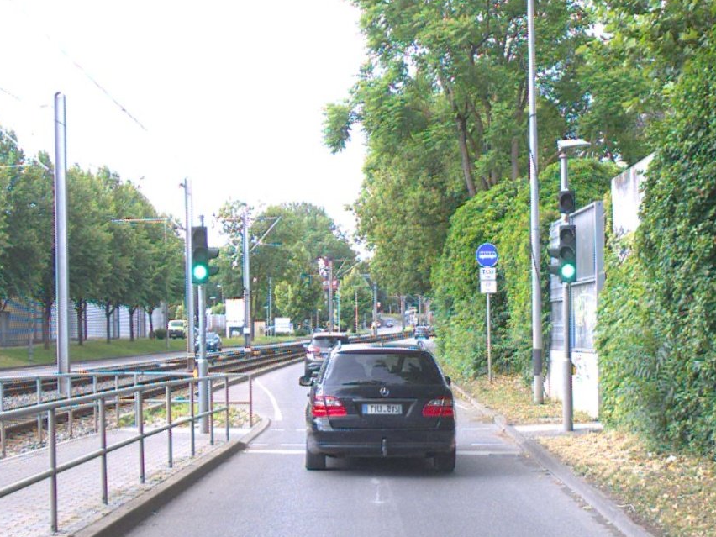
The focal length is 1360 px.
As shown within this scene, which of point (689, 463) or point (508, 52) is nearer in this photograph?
point (689, 463)

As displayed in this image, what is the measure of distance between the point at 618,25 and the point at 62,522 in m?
10.4

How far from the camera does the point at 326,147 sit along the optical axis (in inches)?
1939

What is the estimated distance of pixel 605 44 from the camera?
18.2 meters

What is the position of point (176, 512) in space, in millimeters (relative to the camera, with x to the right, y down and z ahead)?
(-1643, 2105, 12293)

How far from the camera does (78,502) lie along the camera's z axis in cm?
1188

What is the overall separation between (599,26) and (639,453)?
18.0 feet

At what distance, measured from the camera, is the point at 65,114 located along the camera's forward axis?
1432 inches

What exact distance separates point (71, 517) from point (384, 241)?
153 feet

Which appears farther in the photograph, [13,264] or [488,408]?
[13,264]

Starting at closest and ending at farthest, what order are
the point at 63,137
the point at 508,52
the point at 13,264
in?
the point at 63,137 < the point at 508,52 < the point at 13,264

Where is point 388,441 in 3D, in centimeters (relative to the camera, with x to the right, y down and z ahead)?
(33, 179, 1468)

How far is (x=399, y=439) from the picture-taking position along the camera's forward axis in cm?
1472

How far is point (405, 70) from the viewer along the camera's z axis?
47284 millimetres

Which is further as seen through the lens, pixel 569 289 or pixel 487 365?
pixel 487 365

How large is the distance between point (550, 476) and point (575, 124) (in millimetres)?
36699

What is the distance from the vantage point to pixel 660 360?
49.1ft

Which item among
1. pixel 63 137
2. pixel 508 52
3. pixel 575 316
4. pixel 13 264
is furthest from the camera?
pixel 13 264

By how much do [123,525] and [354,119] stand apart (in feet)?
128

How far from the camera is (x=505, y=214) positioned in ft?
120

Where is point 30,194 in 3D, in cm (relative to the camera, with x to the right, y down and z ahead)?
(-1894, -406, 7971)

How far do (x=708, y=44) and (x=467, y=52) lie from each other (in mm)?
29408

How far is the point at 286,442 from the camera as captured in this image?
21.1m
